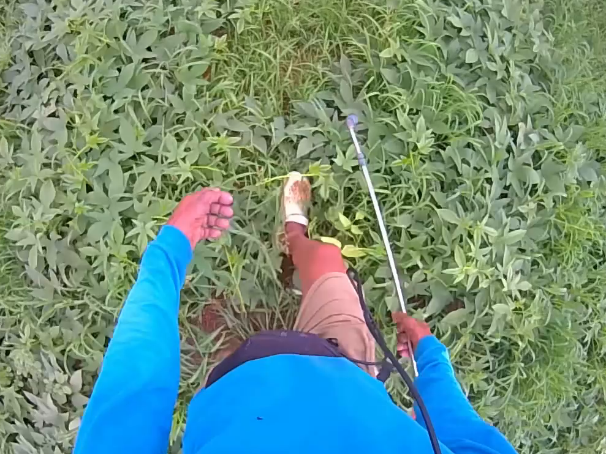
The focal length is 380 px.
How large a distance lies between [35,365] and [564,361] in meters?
1.830

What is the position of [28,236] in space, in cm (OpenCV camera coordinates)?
(-76.6, 2.0, 85.0)

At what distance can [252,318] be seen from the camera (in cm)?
126.4

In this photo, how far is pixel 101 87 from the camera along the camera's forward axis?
39.51 inches

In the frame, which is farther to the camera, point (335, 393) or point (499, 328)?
point (499, 328)

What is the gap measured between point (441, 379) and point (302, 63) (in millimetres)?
1131

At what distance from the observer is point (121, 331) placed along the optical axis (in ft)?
1.378

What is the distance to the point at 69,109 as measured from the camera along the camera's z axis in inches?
38.40

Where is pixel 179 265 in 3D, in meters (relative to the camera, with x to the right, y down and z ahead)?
(-0.183, 0.057, 0.536)

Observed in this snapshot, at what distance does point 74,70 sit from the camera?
0.918 m

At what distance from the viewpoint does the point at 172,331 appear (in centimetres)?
46.6

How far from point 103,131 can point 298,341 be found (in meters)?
0.852

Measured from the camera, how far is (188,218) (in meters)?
0.554

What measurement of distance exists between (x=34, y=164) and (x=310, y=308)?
0.848m

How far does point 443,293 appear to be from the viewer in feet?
3.548

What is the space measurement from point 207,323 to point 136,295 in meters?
0.923

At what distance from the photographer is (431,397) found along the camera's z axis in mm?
512

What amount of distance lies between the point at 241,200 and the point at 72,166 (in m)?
0.521

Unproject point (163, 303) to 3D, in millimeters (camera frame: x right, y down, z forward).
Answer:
(-186, 103, 475)

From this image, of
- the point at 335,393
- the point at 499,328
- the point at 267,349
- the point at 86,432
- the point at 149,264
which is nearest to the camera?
the point at 86,432

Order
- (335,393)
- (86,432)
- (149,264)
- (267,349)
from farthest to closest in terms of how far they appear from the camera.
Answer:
(267,349) → (149,264) → (335,393) → (86,432)

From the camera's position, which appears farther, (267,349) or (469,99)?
(469,99)

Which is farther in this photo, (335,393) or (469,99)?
(469,99)
